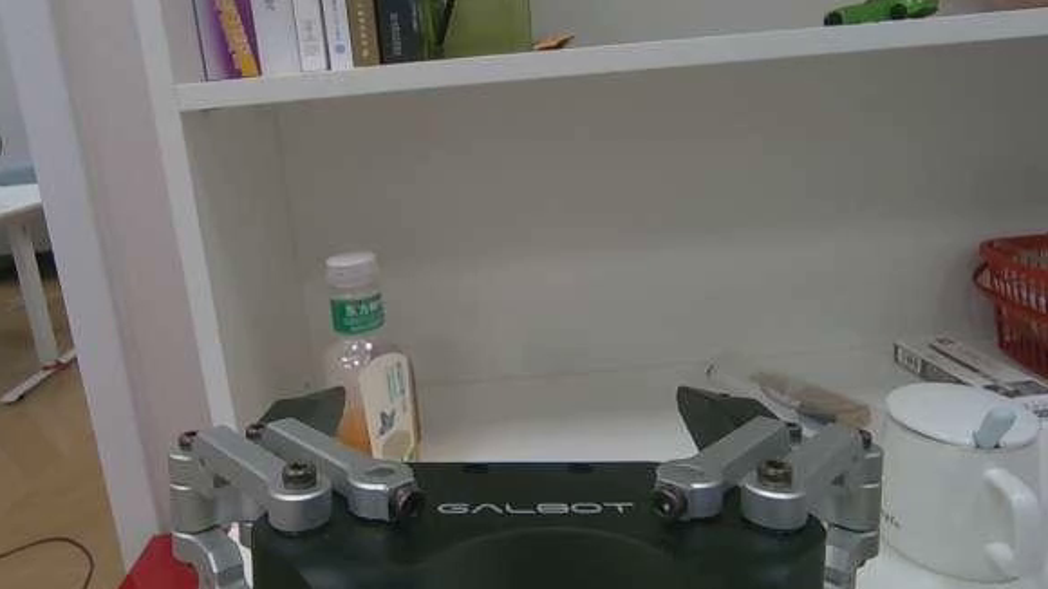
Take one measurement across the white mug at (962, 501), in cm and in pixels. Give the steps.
Real span ≈ 12.2 cm
Edges: (962, 385), (962, 579)
Span in pixels = 579 − 385 = 194 px
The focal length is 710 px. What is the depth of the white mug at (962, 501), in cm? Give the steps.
Depth = focal length × real span / span in pixels = 710 × 12.2 / 194 = 44.6 cm
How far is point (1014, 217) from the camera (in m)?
0.755
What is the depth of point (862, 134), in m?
0.732
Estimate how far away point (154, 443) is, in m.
0.817
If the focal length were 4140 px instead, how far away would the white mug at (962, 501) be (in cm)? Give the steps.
Depth = focal length × real span / span in pixels = 4140 × 12.2 / 194 = 260.4 cm
